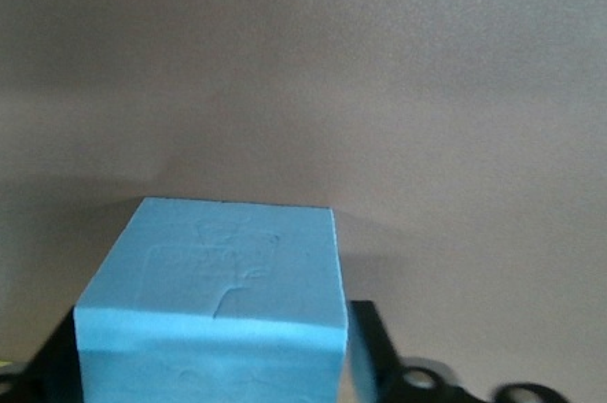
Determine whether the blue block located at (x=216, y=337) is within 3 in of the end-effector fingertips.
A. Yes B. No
A
